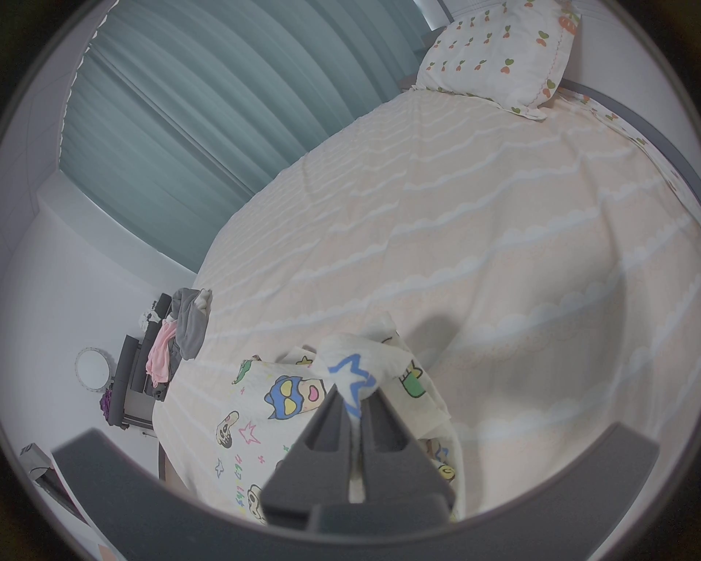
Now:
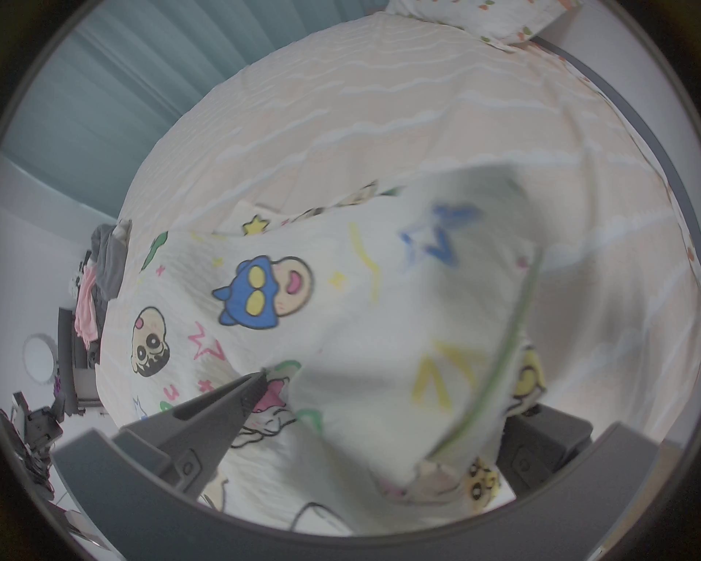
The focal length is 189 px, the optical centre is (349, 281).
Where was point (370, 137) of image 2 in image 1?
[419, 294]
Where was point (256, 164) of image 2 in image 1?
[326, 297]
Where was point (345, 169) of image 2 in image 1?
[399, 328]
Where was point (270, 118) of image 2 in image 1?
[334, 243]
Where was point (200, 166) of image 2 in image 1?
[277, 274]
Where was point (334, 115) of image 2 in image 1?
[389, 259]
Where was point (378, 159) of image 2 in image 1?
[425, 321]
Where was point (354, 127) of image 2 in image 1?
[406, 279]
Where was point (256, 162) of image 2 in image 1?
[326, 294]
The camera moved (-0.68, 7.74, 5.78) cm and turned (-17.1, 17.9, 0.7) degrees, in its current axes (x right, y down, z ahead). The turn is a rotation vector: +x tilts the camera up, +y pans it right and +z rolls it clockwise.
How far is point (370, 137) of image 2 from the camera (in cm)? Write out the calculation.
Same point in image 1: (419, 294)
Lens distortion: too large to triangulate
Depth ≈ 13.7 cm
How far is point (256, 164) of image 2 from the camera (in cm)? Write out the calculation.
Same point in image 1: (326, 297)
Lens distortion: too large to triangulate
Depth ≈ 17.6 cm
